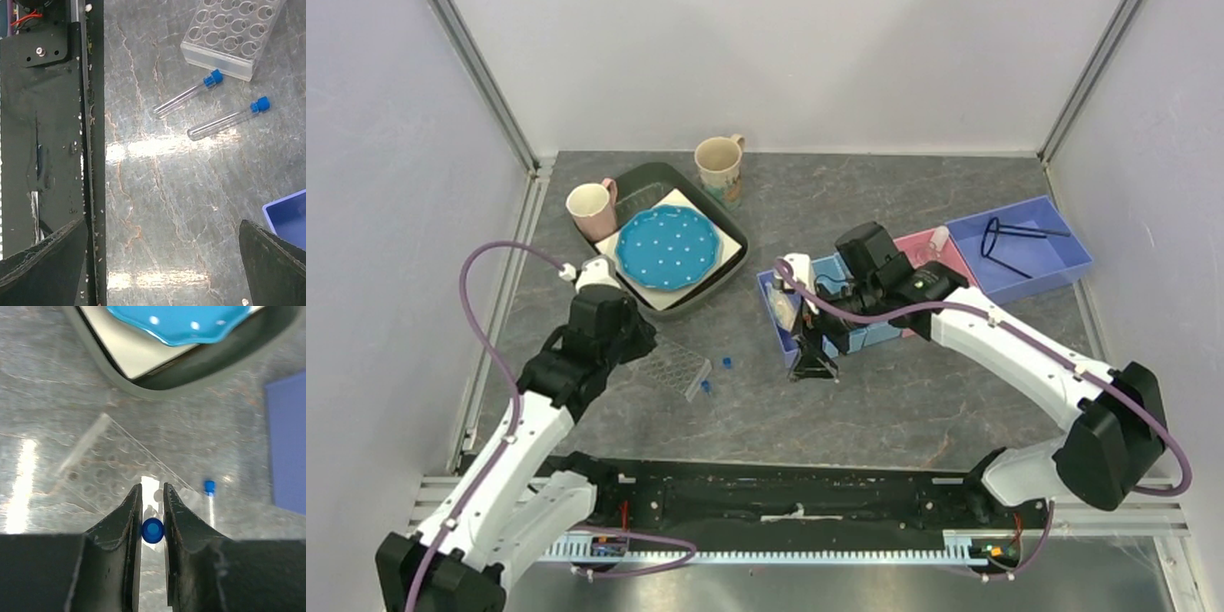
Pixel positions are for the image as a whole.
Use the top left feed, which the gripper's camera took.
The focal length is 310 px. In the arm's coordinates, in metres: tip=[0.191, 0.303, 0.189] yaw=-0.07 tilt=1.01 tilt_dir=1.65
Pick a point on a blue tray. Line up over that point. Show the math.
Blue tray: at (292, 217)
Going straight down, the gripper lands at: (201, 227)
Error right in the image: about 0.090 m
Error up in the image: about 0.009 m
Image right, in the arm's axes = (cos(yaw), sin(yaw)) = (cos(-0.07), sin(-0.07)) = (0.998, -0.070)
Image up, in the arm's axes = (-sin(yaw), cos(yaw)) = (0.070, 0.998)
Move = error right * image right + error up * image up = 0.090 * (0.998, -0.070) + 0.009 * (0.070, 0.998) = (0.090, 0.003) m
Target = tip + move = (0.191, 0.303) + (0.090, 0.003) = (0.281, 0.306) m
Distance to move = sqrt(0.090^2 + 0.003^2) = 0.090 m
Already lined up (within 0.02 m)? 0.090 >= 0.02, so no
